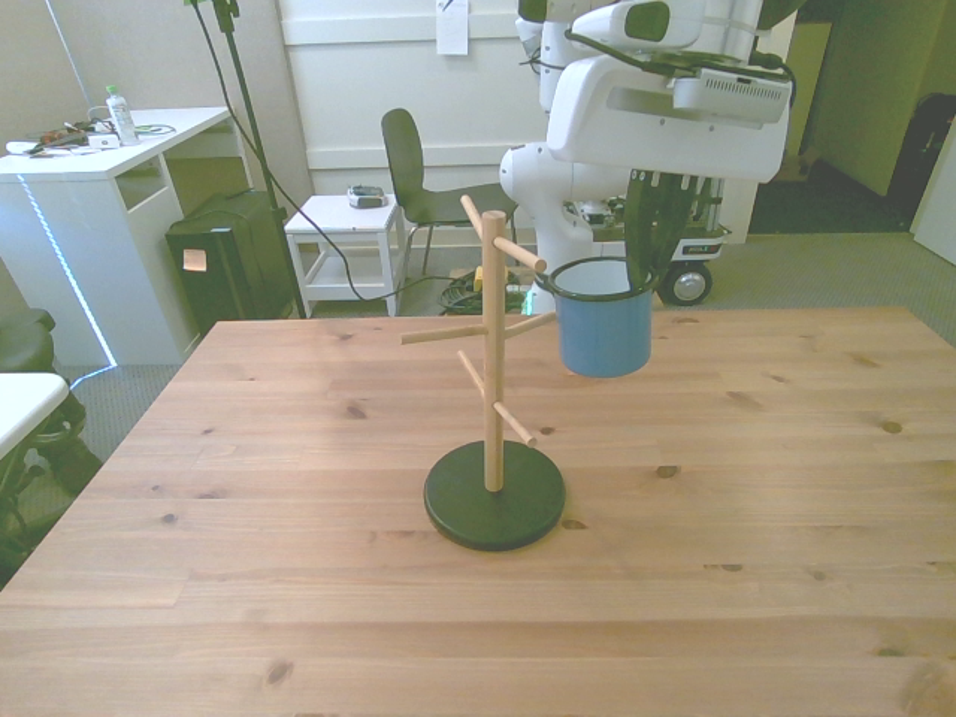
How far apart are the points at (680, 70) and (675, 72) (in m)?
0.003
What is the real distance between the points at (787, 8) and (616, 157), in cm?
21.3
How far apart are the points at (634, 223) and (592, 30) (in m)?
0.148
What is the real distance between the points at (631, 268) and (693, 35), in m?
0.176
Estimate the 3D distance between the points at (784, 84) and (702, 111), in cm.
7.3
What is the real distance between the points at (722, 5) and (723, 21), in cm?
1.0
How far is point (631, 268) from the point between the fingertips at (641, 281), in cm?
1.6
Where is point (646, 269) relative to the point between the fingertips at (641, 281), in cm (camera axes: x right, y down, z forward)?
-0.1, -0.8, -1.6
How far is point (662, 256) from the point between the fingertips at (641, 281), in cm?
2.8
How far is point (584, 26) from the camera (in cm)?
41.9
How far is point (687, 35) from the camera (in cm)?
40.0
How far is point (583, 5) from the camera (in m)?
0.818
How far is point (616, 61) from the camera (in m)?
0.405
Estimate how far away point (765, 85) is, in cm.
45.3
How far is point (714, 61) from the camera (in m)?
0.418
